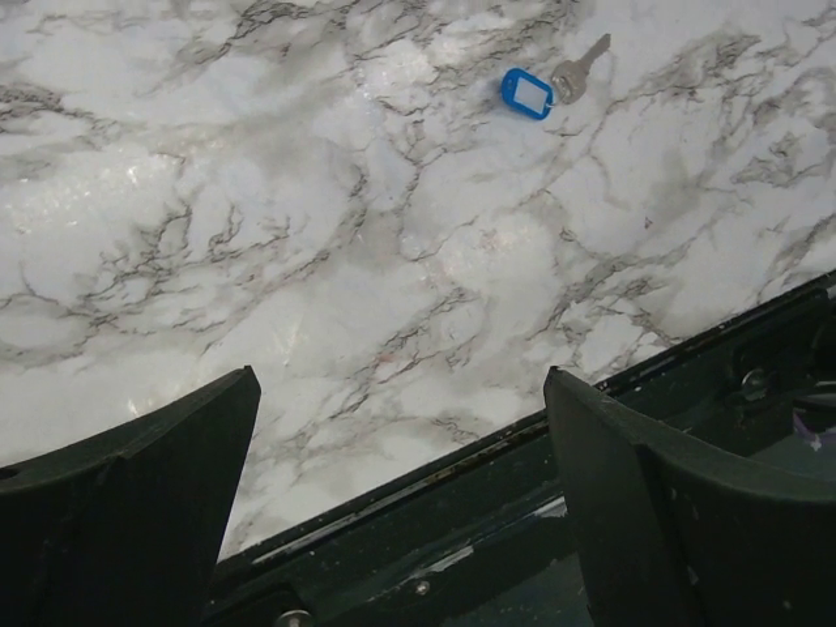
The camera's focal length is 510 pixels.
Prompt: so is the small silver key seen at <570, 75> left of the tool tip or what
1: Yes
2: No
Response: 2

Prompt: What is the depth gap between the gripper fingertips and the small silver key seen at <570, 75>, along the approach direction only?
1: 0.257 m
2: 0.157 m
3: 0.421 m
4: 0.096 m
Response: 1

Prompt: Is the blue tag seen at <527, 94> to the gripper's left or to its right?
1: right
2: left
Response: 1

Prompt: How far does the arm still need to advance before the fingertips are even with the blue tag seen at <527, 94>?
1: 0.411 m
2: 0.235 m
Response: 2

